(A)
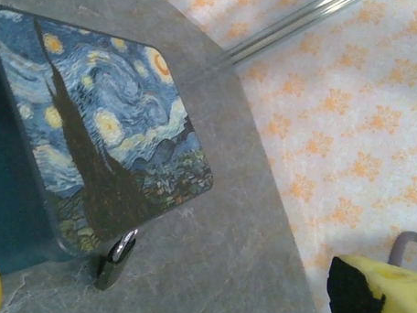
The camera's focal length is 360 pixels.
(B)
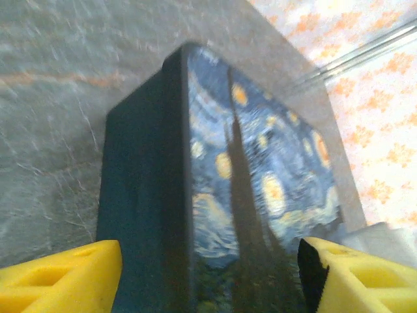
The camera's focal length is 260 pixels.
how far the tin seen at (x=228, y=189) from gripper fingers roughly 2.6 centimetres
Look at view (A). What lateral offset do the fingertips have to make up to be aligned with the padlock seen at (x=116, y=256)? left 3.2 centimetres
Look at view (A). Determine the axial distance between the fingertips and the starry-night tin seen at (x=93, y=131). roughly 10.9 centimetres
